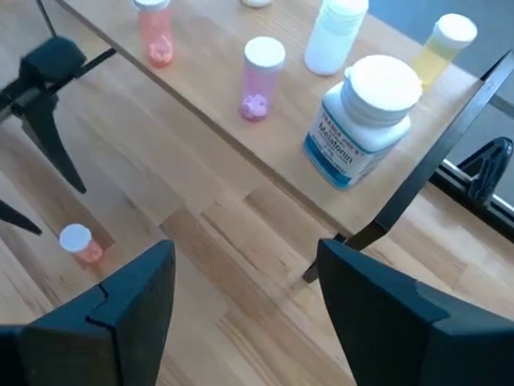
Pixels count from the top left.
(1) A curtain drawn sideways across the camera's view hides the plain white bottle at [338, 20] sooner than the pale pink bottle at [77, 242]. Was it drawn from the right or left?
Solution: Right.
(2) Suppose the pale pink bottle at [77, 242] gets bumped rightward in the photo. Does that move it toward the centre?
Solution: Yes.
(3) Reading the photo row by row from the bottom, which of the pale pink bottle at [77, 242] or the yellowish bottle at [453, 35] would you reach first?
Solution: The pale pink bottle.
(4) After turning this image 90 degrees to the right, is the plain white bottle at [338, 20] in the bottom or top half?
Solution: Bottom.
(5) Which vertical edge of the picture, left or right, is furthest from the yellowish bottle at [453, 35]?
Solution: Left.
